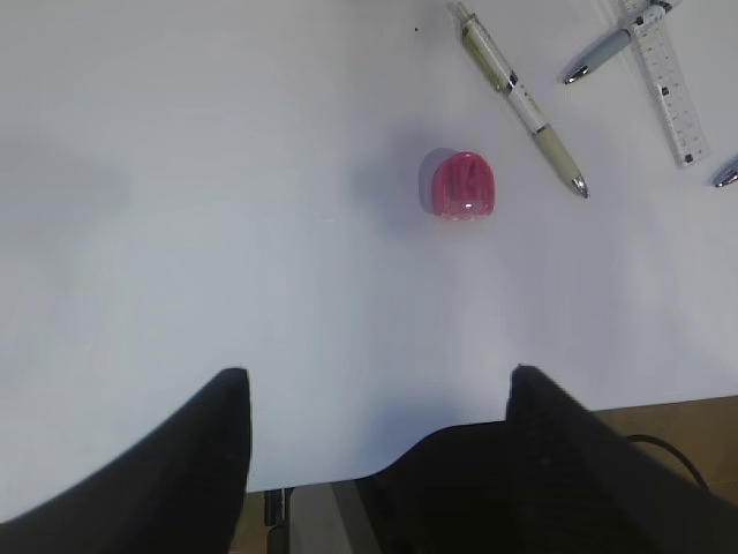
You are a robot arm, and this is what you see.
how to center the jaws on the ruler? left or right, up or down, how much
199 mm right, 44 mm up
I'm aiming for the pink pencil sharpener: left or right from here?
Right
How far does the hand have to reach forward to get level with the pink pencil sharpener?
~238 mm
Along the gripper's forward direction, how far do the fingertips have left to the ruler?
~308 mm
